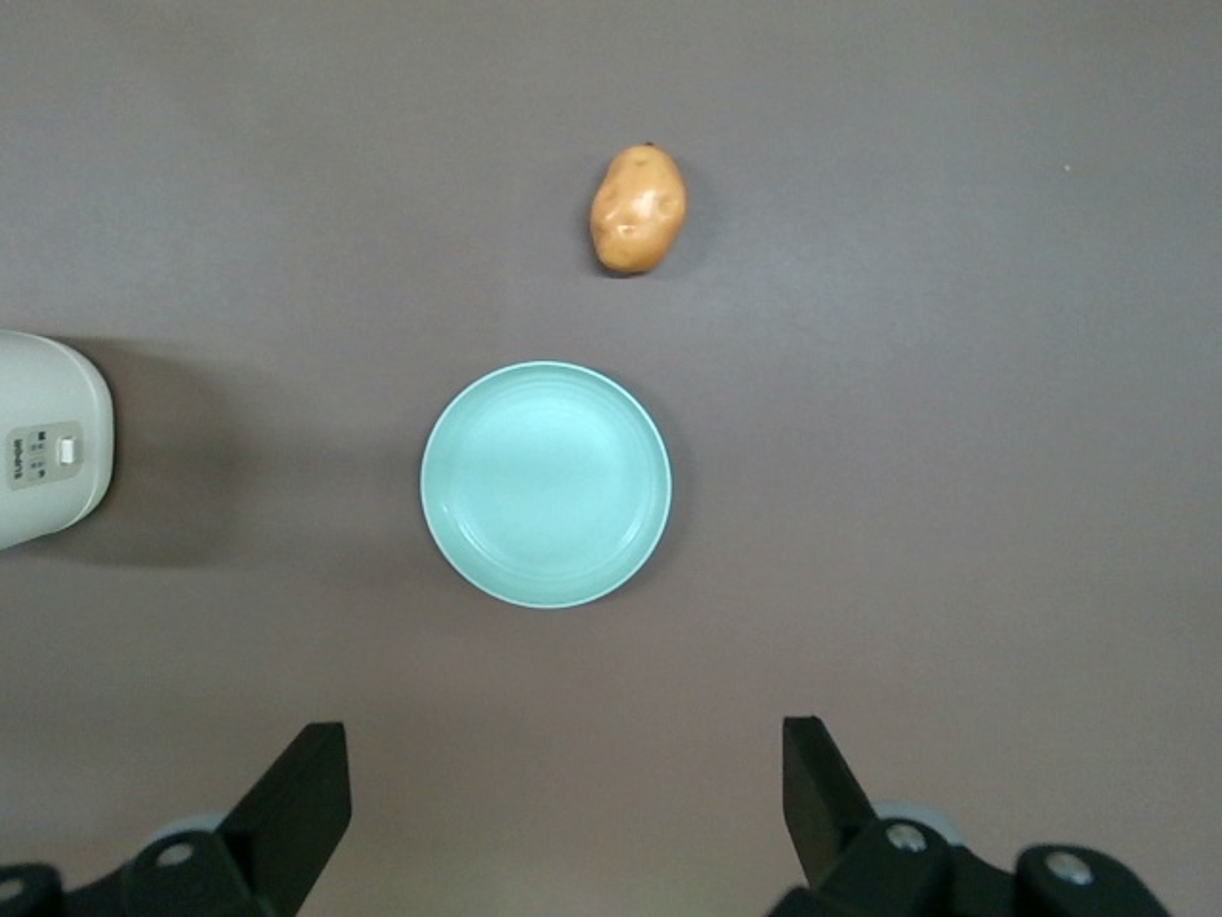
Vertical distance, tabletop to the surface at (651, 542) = 0.9 in
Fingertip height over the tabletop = 17.8 in
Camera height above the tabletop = 23.6 in
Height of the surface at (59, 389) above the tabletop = 2.6 in
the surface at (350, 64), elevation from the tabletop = 0.0 in
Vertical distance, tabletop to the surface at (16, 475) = 4.5 in
